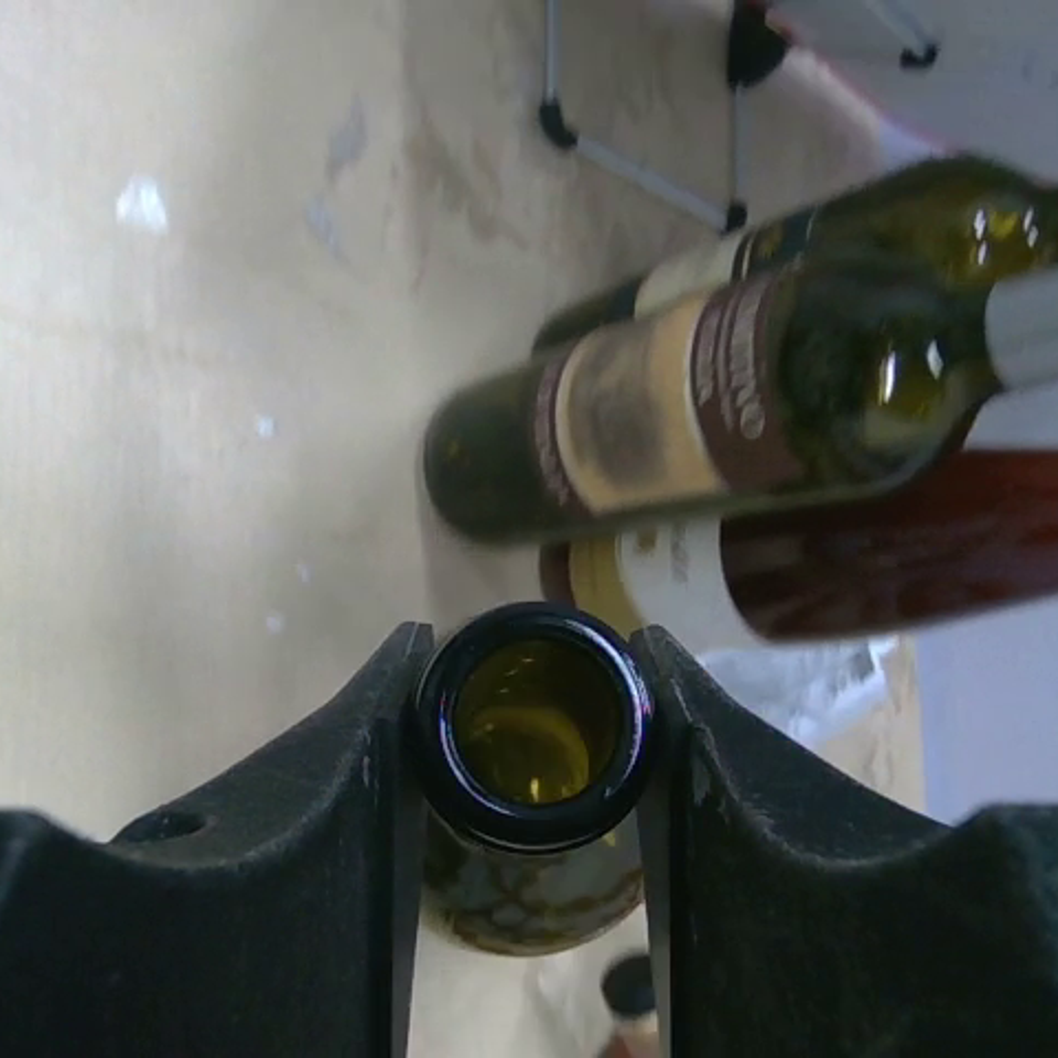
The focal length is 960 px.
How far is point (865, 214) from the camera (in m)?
0.320
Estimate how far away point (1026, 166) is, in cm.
57.3
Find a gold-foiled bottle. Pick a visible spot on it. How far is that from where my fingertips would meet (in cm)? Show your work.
Where the fingertips would meet: at (534, 643), depth ≈ 15.0 cm
Gold-foiled bottle: at (530, 710), depth ≈ 13.2 cm
Forward = object depth - fingertip depth = 13.2 - 15.0 = -1.8 cm
Right of the fingertips ≈ 0.0 cm
Down from the fingertips ≈ 0.8 cm
Distance = sqrt(forward^2 + right^2 + down^2) = sqrt((-1.8)^2 + 0.0^2 + 0.8^2) = 2.0 cm
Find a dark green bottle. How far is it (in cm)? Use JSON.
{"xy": [957, 210], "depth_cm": 30.6}
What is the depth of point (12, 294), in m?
0.297
